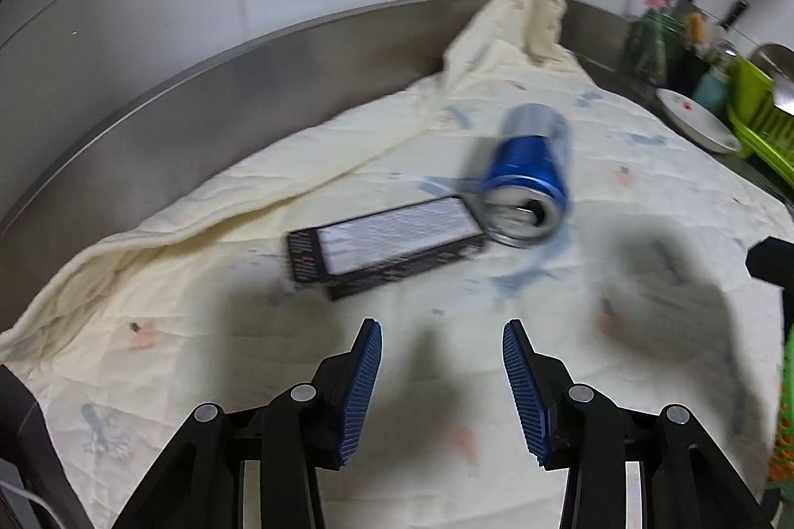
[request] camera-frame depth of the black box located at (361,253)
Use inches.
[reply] approx. 7.8 in
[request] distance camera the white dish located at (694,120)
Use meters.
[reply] approx. 0.475 m
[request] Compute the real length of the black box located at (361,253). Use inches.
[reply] approx. 4.8 in
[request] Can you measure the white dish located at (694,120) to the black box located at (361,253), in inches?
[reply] approx. 25.0 in
